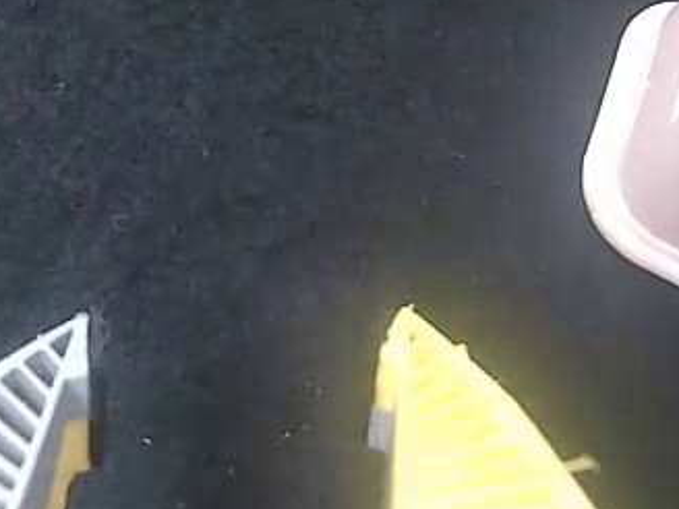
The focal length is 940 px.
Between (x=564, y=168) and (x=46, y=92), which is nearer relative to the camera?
(x=46, y=92)

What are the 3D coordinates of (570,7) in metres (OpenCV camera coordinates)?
(0.054, -0.058, 0.230)

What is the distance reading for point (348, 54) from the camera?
206 millimetres

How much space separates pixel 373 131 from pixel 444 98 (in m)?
0.02

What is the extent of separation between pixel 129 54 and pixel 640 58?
11.5 cm

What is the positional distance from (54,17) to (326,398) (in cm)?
9.4

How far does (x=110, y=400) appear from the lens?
0.17m

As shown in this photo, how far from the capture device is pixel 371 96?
205 millimetres

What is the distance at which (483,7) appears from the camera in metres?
0.22

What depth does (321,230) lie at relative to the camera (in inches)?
7.50

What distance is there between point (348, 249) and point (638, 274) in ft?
0.21

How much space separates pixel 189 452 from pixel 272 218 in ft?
0.16

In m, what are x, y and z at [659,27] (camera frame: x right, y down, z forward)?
(0.072, -0.052, 0.225)

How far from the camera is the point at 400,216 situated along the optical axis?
19.7 cm

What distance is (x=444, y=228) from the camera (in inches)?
7.82

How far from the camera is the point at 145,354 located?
171 mm

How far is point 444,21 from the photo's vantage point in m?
0.22

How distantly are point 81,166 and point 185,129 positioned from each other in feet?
0.07

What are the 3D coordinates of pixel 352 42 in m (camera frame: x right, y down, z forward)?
(0.003, -0.047, 0.208)

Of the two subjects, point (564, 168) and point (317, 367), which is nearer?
point (317, 367)

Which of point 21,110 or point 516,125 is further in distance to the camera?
point 516,125
